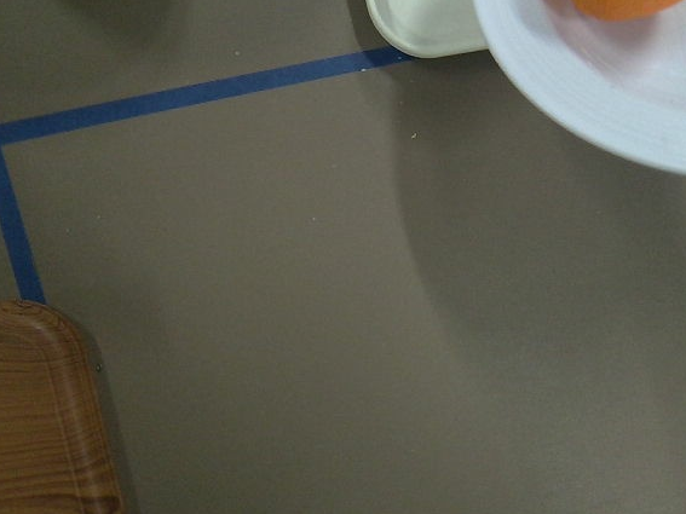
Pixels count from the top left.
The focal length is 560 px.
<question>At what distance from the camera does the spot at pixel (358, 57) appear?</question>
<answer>30.9 cm</answer>
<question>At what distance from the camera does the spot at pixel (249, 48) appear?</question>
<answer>29.8 cm</answer>
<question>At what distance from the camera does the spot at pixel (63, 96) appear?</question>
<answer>28.0 cm</answer>
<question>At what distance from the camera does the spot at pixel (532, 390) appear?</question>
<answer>32.9 cm</answer>
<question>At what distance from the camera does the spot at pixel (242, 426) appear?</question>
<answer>29.7 cm</answer>
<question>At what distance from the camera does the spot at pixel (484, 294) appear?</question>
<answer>32.4 cm</answer>
